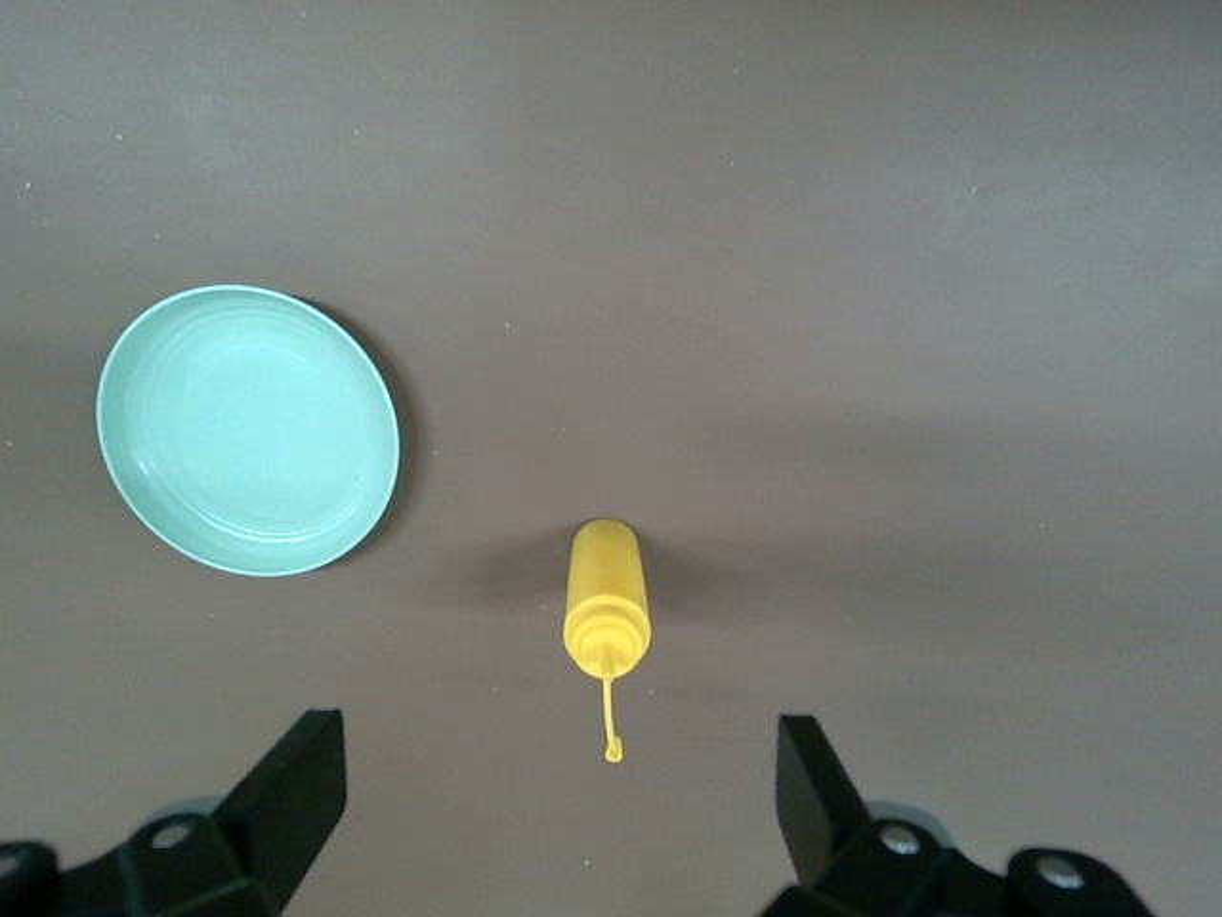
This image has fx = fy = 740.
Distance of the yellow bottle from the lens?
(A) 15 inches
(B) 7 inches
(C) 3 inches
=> (A)
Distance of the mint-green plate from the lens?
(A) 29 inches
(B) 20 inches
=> (B)
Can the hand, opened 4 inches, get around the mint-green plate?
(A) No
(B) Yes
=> (A)
